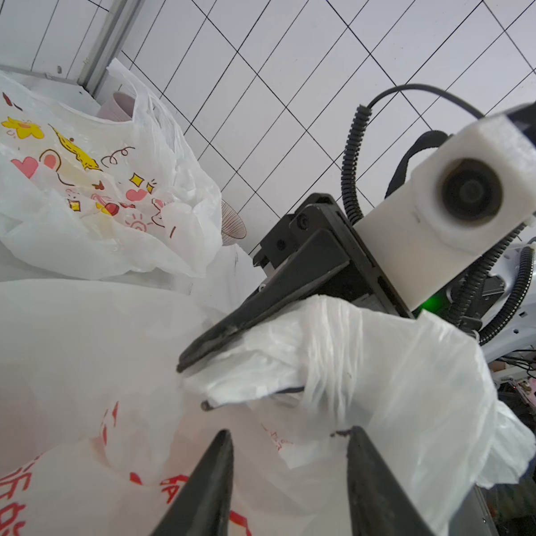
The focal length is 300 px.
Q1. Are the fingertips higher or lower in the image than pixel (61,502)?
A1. In the image, the fingertips appear higher than pixel (61,502).

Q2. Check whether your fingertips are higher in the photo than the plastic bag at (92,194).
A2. No.

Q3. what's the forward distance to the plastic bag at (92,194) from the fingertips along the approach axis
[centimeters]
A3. 31.5 cm ahead.

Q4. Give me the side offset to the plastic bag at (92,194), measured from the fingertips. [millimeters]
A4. 233 mm to the left, more or less.

